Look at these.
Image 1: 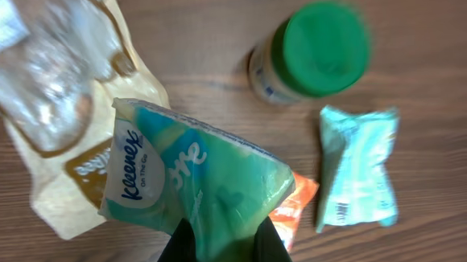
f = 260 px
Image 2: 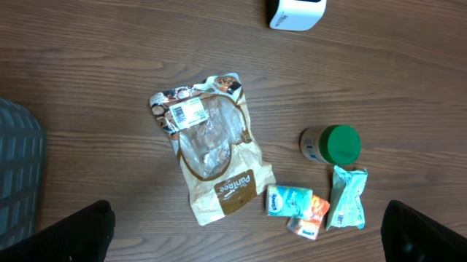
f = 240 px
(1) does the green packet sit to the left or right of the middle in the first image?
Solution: Right.
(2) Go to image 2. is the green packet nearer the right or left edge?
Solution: Right.
